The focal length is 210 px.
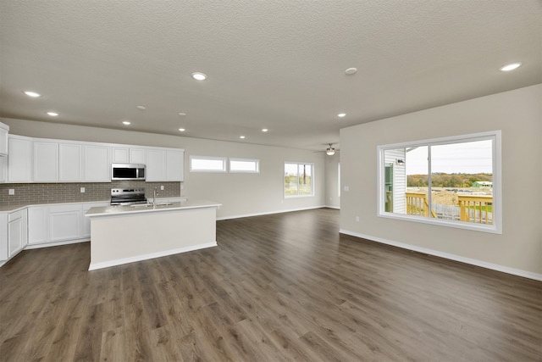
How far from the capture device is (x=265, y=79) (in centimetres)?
274

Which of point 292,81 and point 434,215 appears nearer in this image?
point 292,81

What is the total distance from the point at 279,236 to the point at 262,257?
1433 mm

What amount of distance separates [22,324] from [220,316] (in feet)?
6.18

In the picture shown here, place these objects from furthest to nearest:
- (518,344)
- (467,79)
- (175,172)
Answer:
1. (175,172)
2. (467,79)
3. (518,344)

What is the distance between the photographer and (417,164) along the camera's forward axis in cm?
434

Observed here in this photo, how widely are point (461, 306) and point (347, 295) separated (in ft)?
3.94

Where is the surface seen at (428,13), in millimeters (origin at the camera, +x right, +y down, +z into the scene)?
(1226, -1295, 1650)

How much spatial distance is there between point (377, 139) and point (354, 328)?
3.90 m

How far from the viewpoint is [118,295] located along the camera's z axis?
258cm

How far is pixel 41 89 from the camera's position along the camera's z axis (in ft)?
10.0

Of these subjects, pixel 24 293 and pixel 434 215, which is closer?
pixel 24 293

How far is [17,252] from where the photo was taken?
12.5ft

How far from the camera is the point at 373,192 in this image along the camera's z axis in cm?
481

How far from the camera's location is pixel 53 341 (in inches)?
72.7

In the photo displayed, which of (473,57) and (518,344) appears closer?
(518,344)

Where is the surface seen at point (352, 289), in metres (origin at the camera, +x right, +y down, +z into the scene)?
(1.04, 1.39, 2.72)

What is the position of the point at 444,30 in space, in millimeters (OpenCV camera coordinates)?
(1494, -1293, 1834)

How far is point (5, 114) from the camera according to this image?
4195 millimetres

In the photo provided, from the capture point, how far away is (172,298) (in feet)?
8.23

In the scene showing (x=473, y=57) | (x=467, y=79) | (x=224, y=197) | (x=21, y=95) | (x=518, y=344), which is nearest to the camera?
(x=518, y=344)

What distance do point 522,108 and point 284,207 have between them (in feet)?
22.7

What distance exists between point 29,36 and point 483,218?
20.4 ft
